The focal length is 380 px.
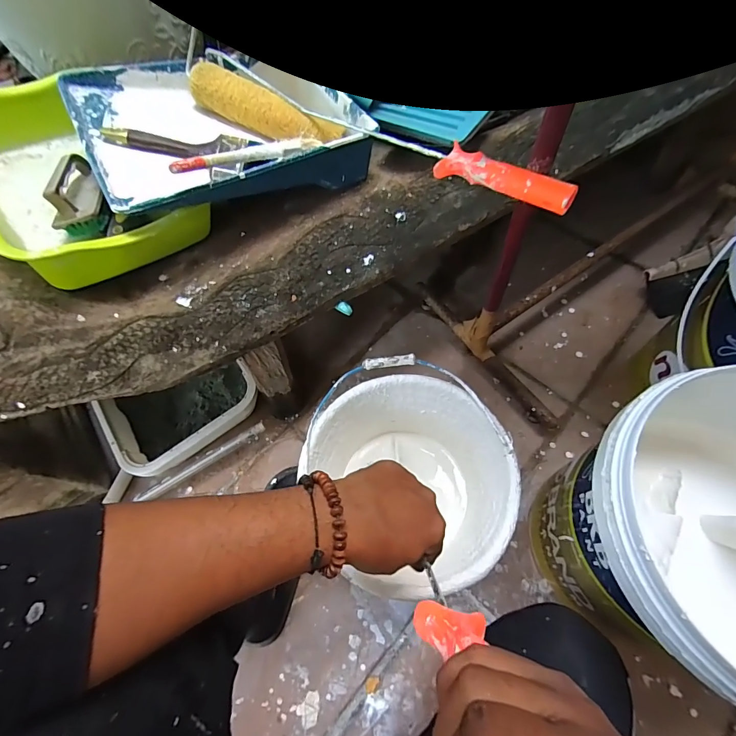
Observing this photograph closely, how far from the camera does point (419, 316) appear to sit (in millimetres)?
864

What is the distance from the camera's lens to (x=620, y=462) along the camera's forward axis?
1.202 ft

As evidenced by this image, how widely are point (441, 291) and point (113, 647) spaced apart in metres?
0.821

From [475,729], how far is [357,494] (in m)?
0.151

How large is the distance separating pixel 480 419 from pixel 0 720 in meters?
0.511

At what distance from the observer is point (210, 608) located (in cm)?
20.6

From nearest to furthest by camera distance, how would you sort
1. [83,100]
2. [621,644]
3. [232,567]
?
1. [232,567]
2. [83,100]
3. [621,644]

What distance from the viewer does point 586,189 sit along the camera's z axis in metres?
0.899

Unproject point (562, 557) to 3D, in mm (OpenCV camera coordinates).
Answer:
(265, 258, 520)

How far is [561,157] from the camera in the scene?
611 millimetres

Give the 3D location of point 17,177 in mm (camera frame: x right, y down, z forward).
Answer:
(-502, -273, 545)

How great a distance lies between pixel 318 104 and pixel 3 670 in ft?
2.394

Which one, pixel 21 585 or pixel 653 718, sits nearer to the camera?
pixel 21 585

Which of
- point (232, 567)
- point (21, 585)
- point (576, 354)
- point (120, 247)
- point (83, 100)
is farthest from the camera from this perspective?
point (576, 354)

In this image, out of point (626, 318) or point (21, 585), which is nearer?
point (21, 585)

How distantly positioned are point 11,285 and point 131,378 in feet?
0.552

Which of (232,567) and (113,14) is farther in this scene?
(113,14)

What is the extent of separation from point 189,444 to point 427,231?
553 mm

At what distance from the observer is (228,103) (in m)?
0.554

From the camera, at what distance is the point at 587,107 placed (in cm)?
62.7

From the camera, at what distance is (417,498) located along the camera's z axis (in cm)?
31.6

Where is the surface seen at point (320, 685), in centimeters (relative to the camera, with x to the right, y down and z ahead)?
(-7.4, 49.1, 58.9)

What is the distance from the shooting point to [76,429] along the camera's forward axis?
77.4 centimetres
